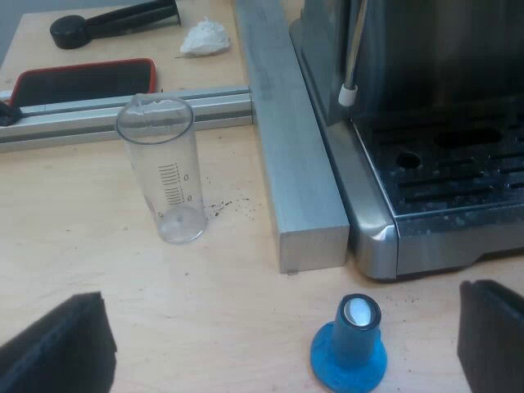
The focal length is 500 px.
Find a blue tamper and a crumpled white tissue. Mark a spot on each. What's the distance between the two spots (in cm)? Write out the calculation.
Blue tamper: at (350, 344), depth ≈ 29.4 cm
Crumpled white tissue: at (205, 37), depth ≈ 57.7 cm
Gap in the image plane ≈ 30.4 cm
Depth gap = 57.7 - 29.4 = 28.3 cm
Straight-line distance = sqrt(gap in the image plane^2 + depth gap^2) = sqrt(30.4^2 + 28.3^2) = 41.5 cm
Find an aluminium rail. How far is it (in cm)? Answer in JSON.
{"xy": [74, 120], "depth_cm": 47.3}
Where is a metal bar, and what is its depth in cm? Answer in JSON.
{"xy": [291, 139], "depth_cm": 41.4}
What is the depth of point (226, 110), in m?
0.49
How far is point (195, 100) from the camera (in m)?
0.49
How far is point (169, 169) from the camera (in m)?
0.34
